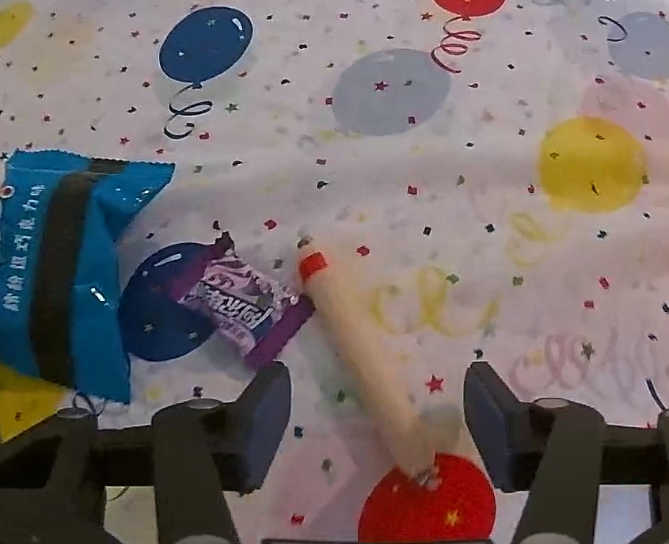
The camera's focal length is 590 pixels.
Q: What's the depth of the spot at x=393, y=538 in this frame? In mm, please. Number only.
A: 151
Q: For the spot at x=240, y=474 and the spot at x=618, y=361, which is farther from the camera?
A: spot at x=618, y=361
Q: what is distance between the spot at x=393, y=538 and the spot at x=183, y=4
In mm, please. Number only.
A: 252
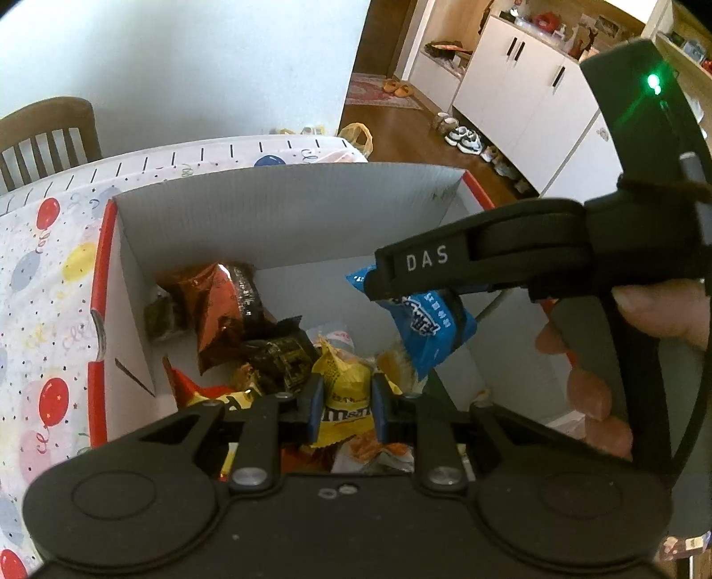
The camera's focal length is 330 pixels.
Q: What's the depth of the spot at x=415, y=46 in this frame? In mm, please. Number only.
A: 2007
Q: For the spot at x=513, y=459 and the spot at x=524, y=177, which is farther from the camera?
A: spot at x=524, y=177
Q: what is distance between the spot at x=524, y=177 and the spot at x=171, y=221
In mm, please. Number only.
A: 2051
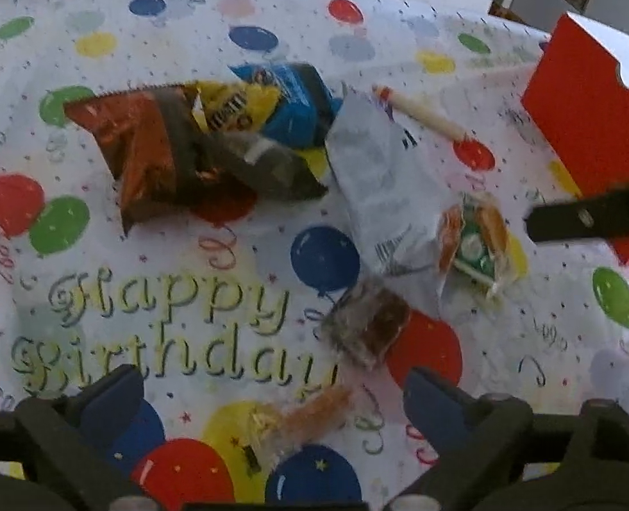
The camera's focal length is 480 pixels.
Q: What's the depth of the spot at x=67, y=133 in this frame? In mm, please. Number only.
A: 277
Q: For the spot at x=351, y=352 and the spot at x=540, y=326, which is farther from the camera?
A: spot at x=540, y=326
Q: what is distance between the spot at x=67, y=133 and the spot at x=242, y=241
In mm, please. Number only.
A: 146
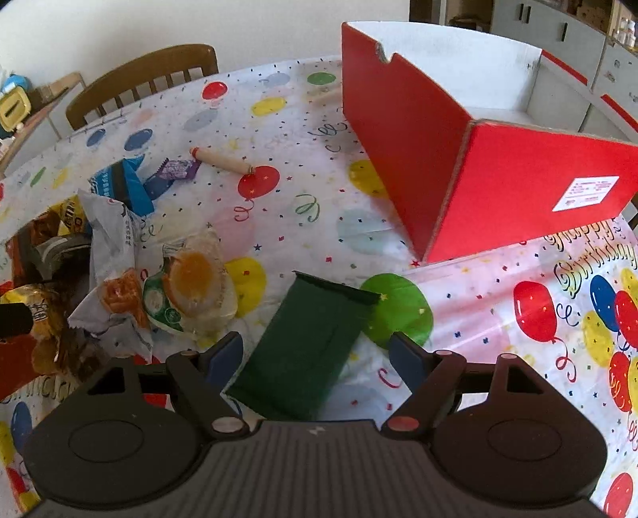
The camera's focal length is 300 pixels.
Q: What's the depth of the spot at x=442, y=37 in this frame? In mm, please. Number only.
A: 218
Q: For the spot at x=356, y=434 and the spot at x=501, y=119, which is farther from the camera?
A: spot at x=501, y=119
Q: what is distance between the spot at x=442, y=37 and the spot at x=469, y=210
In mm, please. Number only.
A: 226
